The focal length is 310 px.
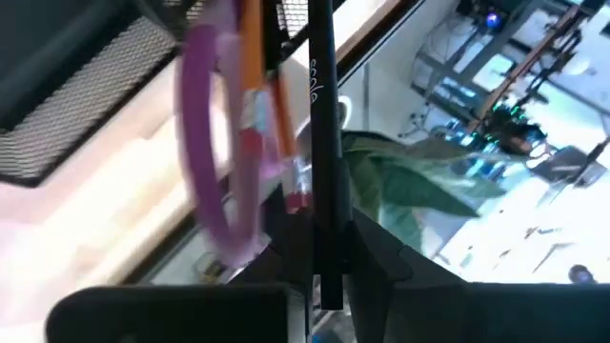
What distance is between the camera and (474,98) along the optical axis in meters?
2.974

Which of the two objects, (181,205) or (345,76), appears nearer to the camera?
(181,205)

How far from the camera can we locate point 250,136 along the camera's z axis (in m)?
0.106

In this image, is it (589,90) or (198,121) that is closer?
(198,121)

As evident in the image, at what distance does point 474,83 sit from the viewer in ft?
9.719

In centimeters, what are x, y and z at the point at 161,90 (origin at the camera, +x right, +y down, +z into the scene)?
(-10.5, -6.0, 22.9)

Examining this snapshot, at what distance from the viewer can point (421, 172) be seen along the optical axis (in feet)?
0.863

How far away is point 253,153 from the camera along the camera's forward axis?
0.344 feet

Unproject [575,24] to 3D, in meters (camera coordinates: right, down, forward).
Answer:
(2.287, -1.236, 2.582)

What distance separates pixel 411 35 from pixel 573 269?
2.914 m

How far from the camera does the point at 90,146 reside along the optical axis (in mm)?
216

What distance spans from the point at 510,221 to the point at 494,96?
57.46 inches

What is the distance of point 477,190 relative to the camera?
294 millimetres

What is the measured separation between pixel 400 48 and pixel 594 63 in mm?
1662

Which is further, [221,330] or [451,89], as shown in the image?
[451,89]

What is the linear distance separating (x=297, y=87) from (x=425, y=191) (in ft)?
0.476

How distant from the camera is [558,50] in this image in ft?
8.834
